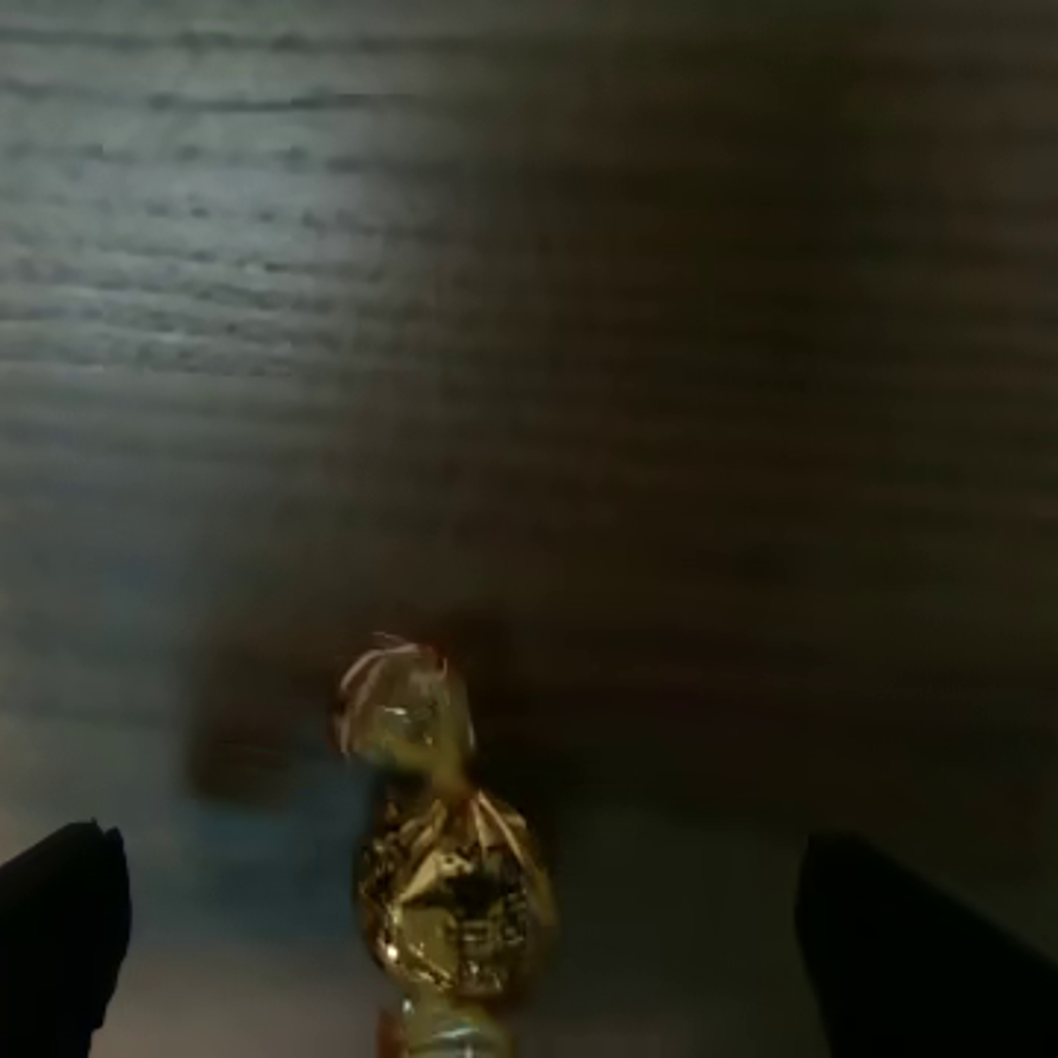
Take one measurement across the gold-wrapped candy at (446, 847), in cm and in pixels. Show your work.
Physical size ≈ 2.0 cm
Edge pixels: (356, 862), (530, 834)
Size in the image = sqrt((530 - 356)^2 + (862 - 834)^2) = 176 px
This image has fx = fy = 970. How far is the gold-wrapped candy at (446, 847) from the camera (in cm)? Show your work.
Distance = focal length * physical size / size in the image = 970 * 2.0 / 176 = 11.0 cm
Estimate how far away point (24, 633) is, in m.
0.107
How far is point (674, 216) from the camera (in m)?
0.093
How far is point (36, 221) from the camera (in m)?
0.095
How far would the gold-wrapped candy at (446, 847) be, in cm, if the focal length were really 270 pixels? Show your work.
Distance = focal length * physical size / size in the image = 270 * 2.0 / 176 = 3.1 cm
